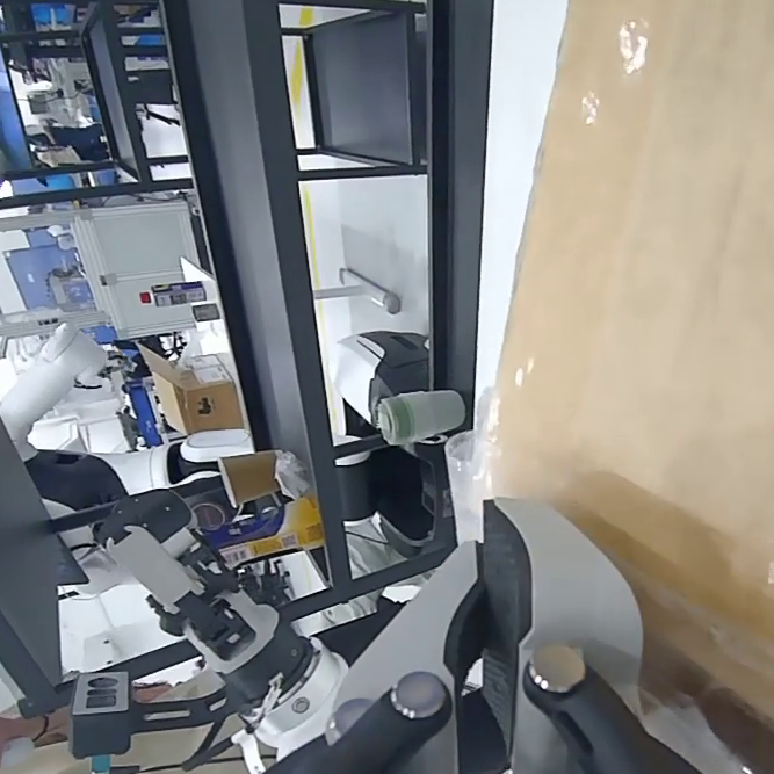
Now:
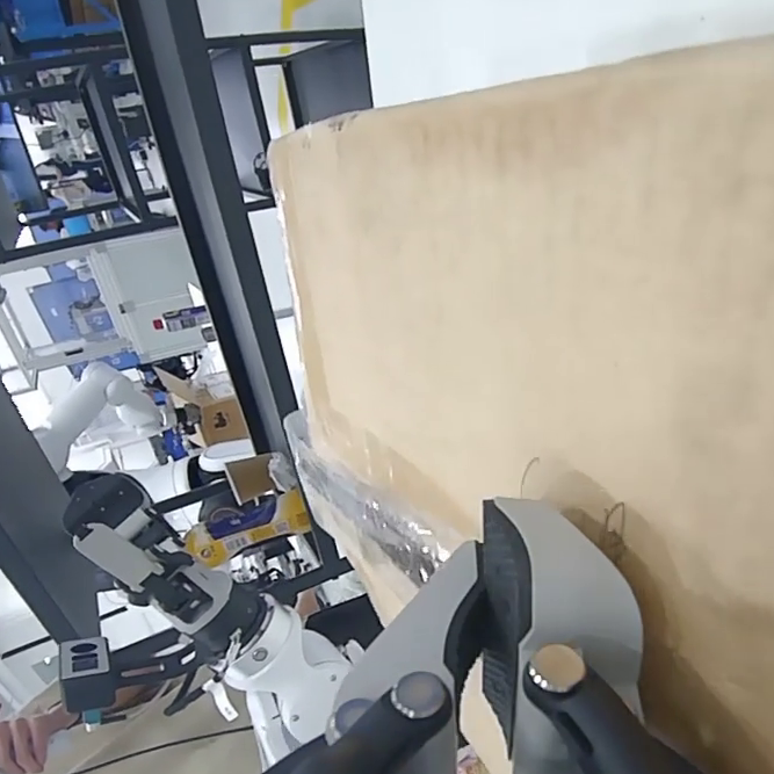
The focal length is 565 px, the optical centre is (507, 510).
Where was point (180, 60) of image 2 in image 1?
out of view
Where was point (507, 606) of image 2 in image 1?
on the gripper
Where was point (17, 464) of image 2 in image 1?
out of view
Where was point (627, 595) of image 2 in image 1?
moved
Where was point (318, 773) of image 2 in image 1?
on the gripper
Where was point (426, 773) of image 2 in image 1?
on the gripper
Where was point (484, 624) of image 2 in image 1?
on the gripper
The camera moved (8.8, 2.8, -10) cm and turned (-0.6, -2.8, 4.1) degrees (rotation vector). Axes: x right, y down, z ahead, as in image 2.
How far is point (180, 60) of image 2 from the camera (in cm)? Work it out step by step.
Same point in image 1: out of view, so can't triangulate
Estimated depth ≈ 47.1 cm
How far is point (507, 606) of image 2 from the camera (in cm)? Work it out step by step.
Same point in image 1: it moves with the camera, so can't triangulate
Estimated depth ≈ 10.3 cm
